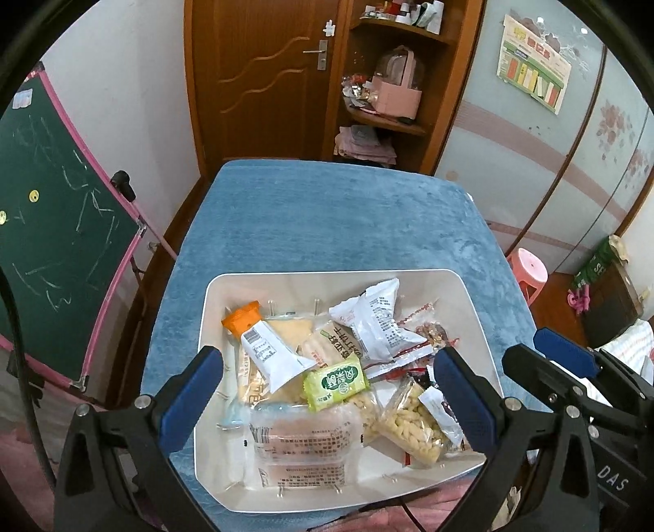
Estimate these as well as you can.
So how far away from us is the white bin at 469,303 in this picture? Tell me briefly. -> Measured from the camera, the white bin at 469,303 is 11.1 inches away.
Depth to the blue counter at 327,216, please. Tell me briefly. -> Relative to the camera, the blue counter at 327,216 sits at a depth of 18.7 inches.
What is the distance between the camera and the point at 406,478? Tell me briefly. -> Relative to the camera, the point at 406,478 sits at a depth of 8.1 inches.
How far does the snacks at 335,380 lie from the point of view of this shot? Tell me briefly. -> The depth of the snacks at 335,380 is 9.5 inches.
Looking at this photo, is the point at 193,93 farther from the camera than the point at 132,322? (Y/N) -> Y
